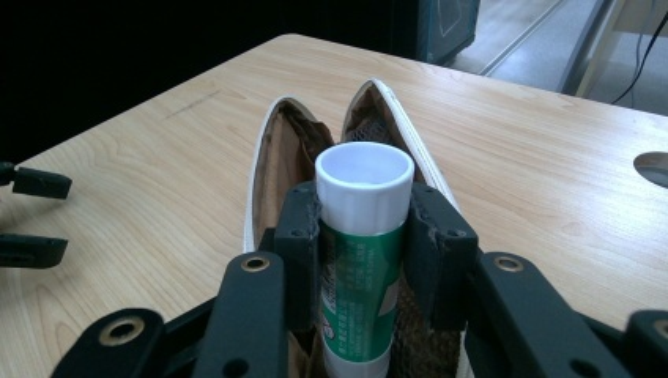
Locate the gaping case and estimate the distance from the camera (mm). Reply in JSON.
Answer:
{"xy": [271, 158], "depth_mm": 186}

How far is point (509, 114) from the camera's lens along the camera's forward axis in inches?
14.14

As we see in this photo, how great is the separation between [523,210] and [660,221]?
89 mm

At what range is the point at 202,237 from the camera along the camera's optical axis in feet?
0.928

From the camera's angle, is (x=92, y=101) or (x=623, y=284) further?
(x=92, y=101)

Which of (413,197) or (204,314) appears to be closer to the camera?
(204,314)

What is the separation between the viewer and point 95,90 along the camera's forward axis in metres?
0.915

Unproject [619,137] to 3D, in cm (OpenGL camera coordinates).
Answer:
(26.4, 4.7, -31.3)

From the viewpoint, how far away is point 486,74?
172.2cm

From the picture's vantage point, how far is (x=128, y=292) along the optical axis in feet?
0.826

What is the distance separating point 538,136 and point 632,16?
4.180 ft

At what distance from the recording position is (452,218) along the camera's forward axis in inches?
3.22

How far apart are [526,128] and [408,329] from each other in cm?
29.1

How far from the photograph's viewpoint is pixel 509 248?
243mm

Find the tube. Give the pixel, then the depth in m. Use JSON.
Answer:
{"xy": [363, 229], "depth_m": 0.084}

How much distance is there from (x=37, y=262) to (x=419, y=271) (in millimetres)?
286

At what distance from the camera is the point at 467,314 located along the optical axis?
7.6 cm

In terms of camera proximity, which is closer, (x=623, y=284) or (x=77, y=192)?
(x=623, y=284)

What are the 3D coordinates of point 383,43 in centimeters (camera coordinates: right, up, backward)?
(20.2, 58.3, -136.8)
